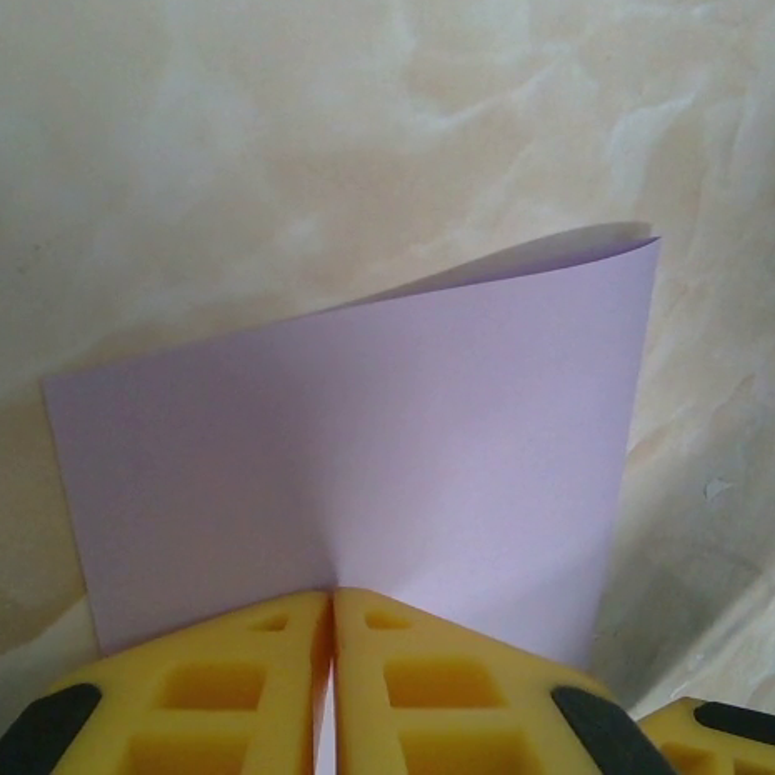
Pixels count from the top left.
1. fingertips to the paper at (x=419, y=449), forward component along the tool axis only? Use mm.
10
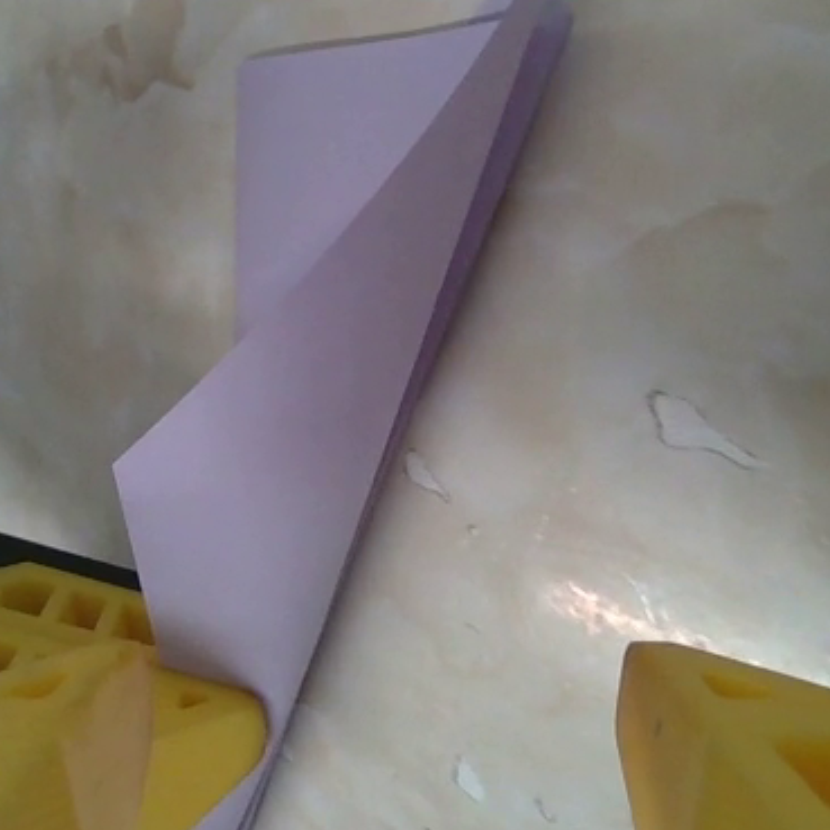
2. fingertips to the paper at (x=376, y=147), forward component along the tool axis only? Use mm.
91
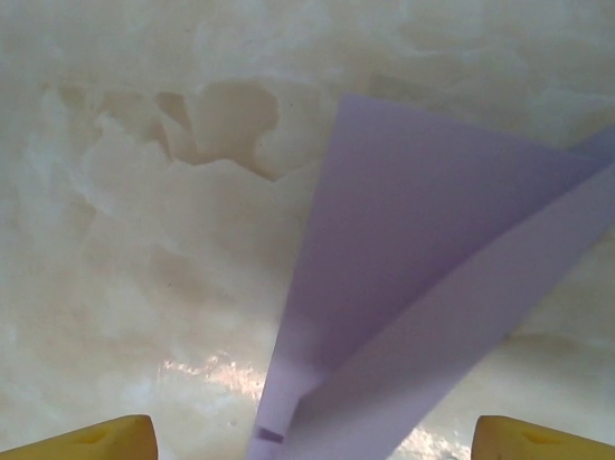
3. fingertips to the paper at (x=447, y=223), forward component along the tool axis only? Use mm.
47
